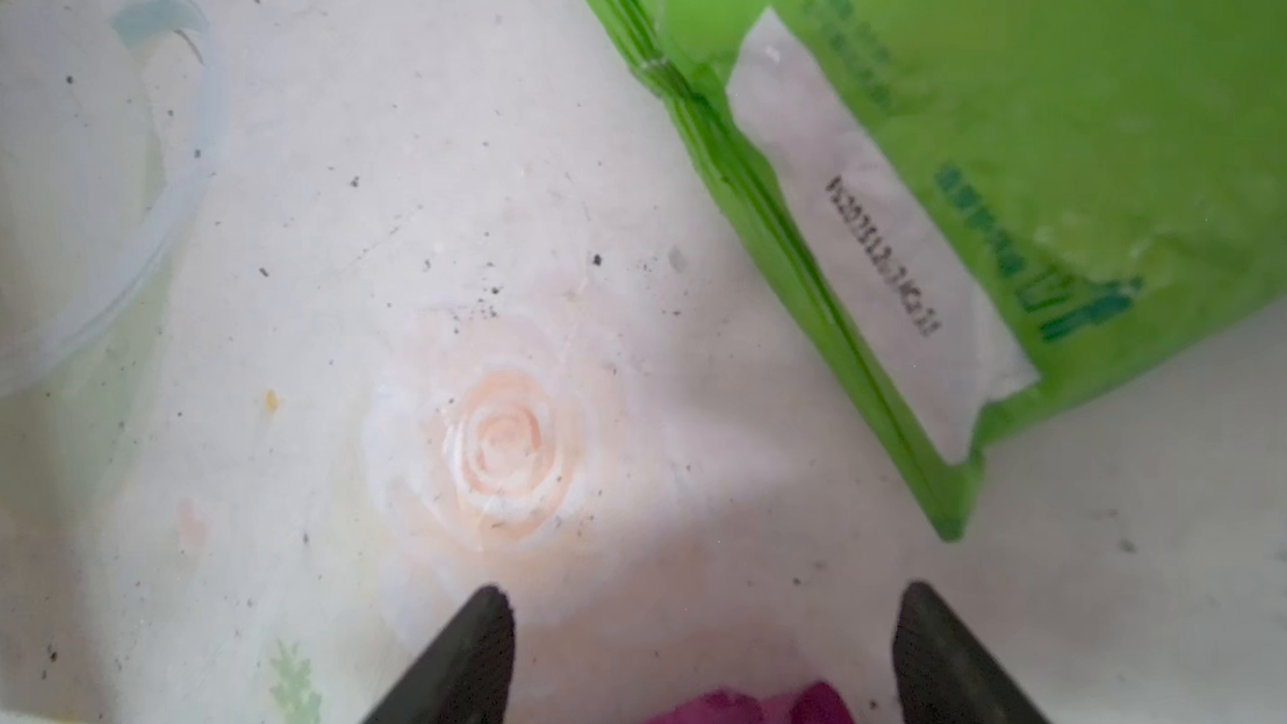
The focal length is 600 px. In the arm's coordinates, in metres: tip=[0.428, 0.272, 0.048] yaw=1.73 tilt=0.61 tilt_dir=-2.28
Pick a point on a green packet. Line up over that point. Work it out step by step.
Green packet: pixel (1086, 9)
Where the gripper would land: (755, 541)
Offset right in the image: about 0.051 m
Offset up in the image: about 0.081 m
Image right, in the arm's axes = (cos(yaw), sin(yaw)) = (cos(1.73), sin(1.73)) = (-0.159, 0.987)
Image up, in the arm's axes = (-sin(yaw), cos(yaw)) = (-0.987, -0.159)
Move = offset right * image right + offset up * image up = 0.051 * (-0.159, 0.987) + 0.081 * (-0.987, -0.159) = (-0.088, 0.037) m
Target = tip + move = (0.428, 0.272) + (-0.088, 0.037) = (0.340, 0.309) m
Length of the move = sqrt((-0.088)^2 + 0.037^2) = 0.095 m
Lined up already (within 0.02 m)? 0.095 >= 0.02, so no
